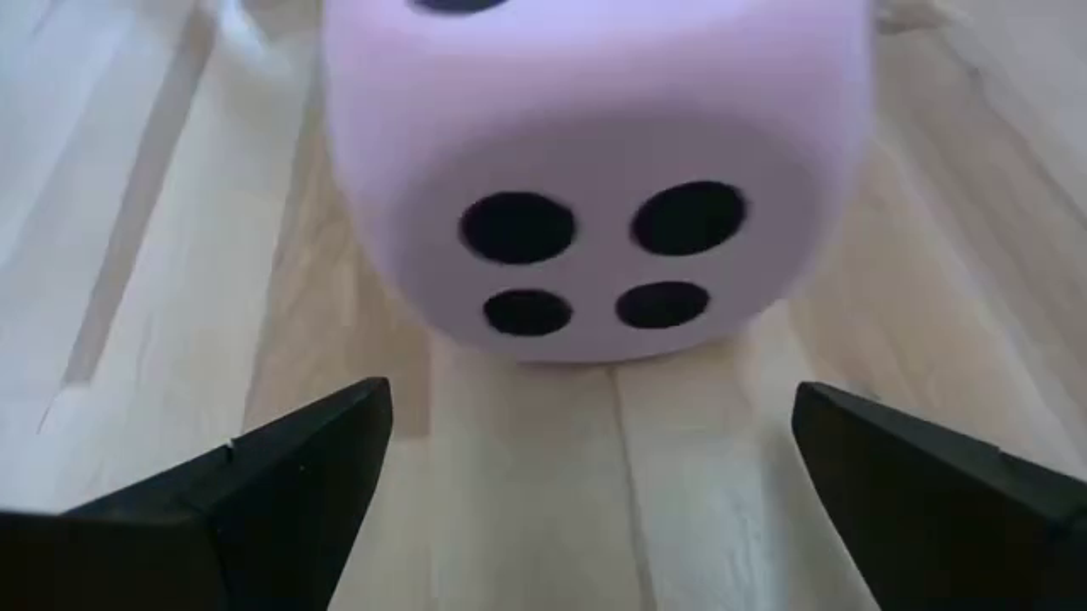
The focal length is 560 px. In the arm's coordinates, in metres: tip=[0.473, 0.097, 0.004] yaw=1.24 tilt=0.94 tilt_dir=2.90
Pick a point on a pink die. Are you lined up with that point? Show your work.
Pink die: pixel (598, 146)
Where the gripper would land if lowered vertically: (601, 428)
Error right in the image ≈ 0.003 m
Error up in the image ≈ 0.015 m
Image right, in the arm's axes = (cos(yaw), sin(yaw)) = (cos(1.24), sin(1.24)) = (0.325, 0.946)
Image up, in the arm's axes = (-sin(yaw), cos(yaw)) = (-0.946, 0.325)
Move = error right × image right + error up × image up = 0.003 × (0.325, 0.946) + 0.015 × (-0.946, 0.325) = (-0.013, 0.008) m
New position = tip + move = (0.473, 0.097) + (-0.013, 0.008) = (0.460, 0.105) m
Distance to move = √((-0.013)² + 0.008²) = 0.015 m
Lined up (within 0.02 m)? 0.015 < 0.02, so yes
